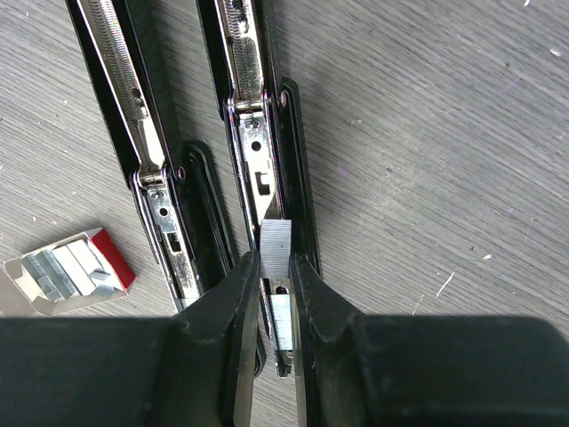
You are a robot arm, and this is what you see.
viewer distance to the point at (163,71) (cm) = 14
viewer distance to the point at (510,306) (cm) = 18
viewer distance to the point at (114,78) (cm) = 14
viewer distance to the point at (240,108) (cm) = 13
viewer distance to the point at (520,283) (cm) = 17
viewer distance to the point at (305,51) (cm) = 14
